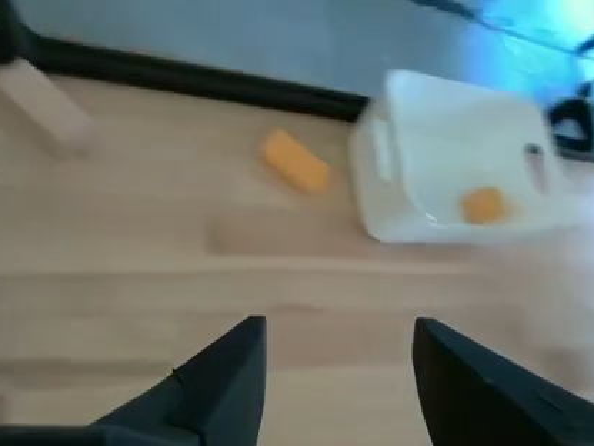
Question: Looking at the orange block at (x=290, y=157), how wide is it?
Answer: Roughly 0.034 m.

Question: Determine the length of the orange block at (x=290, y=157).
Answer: Roughly 0.069 m.

